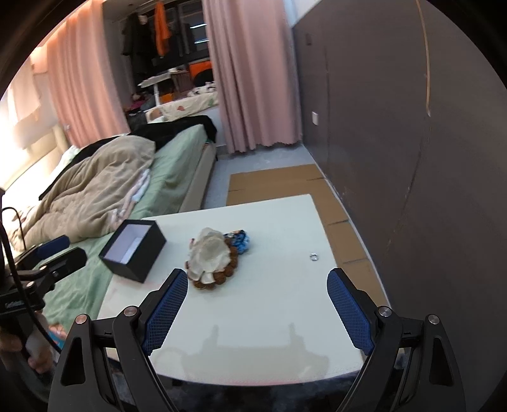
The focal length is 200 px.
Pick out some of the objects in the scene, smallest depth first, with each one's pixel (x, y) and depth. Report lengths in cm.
- small white table: [275, 321], 23.7 cm
- blue scrunchie: [240, 240], 33.9 cm
- black box: [131, 252], 37.2 cm
- flattened cardboard: [362, 273], 71.3 cm
- flattened cardboard: [346, 246], 83.2 cm
- bed: [180, 171], 83.3 cm
- flattened cardboard: [330, 210], 102.4 cm
- black blanket: [161, 133], 108.2 cm
- small white table: [153, 81], 135.5 cm
- flattened cardboard: [239, 181], 140.6 cm
- bed: [172, 111], 150.5 cm
- orange garment: [195, 68], 180.7 cm

